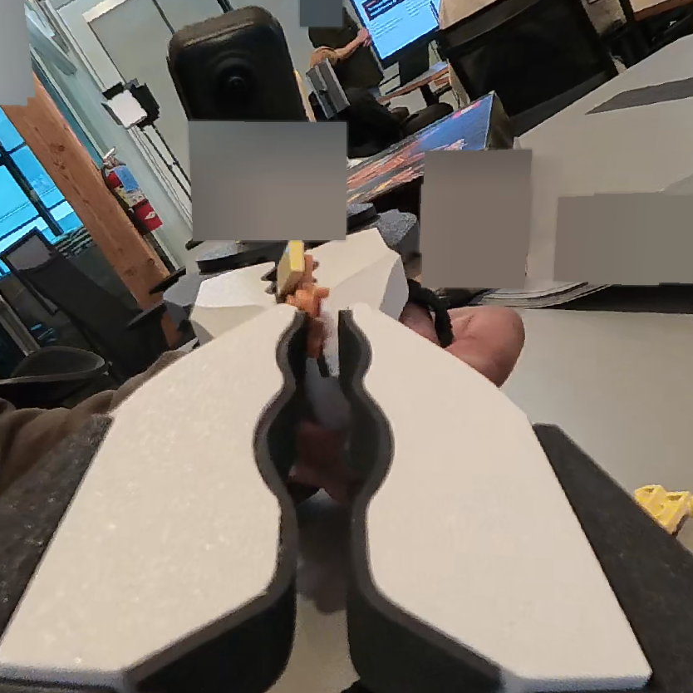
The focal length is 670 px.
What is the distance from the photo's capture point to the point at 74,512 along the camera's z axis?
79 mm

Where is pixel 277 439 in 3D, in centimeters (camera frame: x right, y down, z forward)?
(-1.1, 1.4, 10.0)

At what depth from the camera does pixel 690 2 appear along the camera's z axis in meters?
2.223

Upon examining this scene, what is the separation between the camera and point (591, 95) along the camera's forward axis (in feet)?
2.661

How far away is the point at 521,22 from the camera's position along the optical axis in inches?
82.92

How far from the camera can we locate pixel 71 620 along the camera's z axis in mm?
67

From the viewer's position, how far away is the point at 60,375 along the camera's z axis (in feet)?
1.592

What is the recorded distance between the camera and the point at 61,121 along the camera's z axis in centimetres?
283.1

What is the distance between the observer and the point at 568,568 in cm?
7.6

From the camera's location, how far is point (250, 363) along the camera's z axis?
10.7 cm
